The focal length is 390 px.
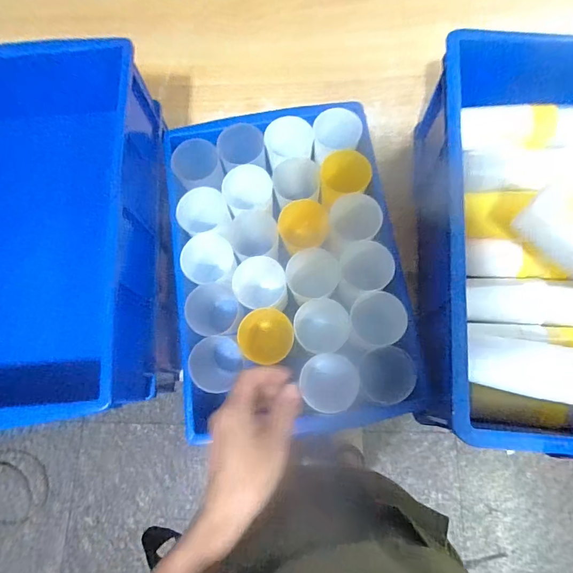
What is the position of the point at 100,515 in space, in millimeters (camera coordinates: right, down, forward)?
(-559, 687, 1175)

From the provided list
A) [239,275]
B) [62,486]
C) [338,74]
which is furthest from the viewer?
[62,486]

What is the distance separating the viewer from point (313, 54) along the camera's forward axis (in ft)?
2.163

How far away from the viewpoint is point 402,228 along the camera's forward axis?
0.625 m

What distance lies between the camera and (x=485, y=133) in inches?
19.32

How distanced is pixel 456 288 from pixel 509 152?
0.227 metres

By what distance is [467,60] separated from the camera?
464mm

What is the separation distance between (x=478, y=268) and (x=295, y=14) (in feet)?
1.727

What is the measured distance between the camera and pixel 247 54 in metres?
0.666

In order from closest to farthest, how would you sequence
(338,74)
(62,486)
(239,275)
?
(239,275) → (338,74) → (62,486)

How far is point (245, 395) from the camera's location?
0.332m

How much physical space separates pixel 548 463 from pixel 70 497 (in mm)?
1438

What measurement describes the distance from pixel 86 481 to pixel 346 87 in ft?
4.248

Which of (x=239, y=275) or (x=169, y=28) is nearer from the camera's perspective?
(x=239, y=275)

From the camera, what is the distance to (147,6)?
27.69 inches

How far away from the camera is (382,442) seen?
1276 mm

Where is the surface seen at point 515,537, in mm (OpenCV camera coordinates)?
(661, 727, 1134)

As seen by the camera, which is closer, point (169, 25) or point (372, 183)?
point (372, 183)

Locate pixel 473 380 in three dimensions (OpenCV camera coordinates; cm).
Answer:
(22.3, 11.3, 46.9)

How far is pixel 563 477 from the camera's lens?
1.159 meters

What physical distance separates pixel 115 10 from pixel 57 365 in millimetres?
632

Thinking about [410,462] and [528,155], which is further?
[410,462]

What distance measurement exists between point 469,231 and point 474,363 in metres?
0.161
